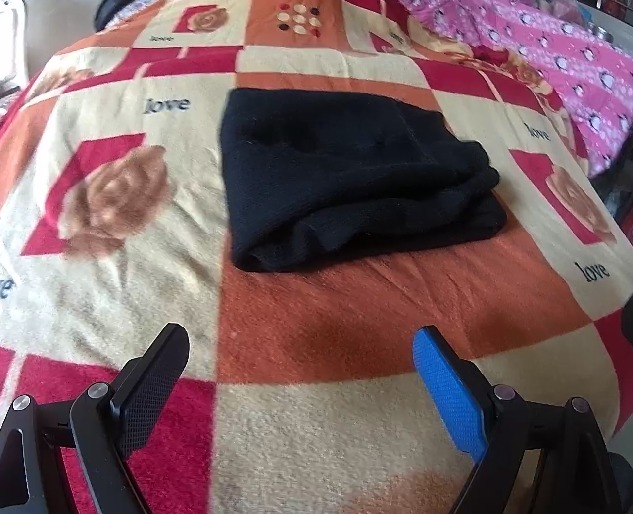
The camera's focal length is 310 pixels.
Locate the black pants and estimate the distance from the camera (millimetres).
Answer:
column 355, row 180, 152 mm
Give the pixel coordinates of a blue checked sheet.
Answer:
blue checked sheet not visible
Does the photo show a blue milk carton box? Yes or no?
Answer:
no
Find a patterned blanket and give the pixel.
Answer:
column 305, row 323
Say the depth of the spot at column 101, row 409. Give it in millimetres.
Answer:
approx. 57 mm
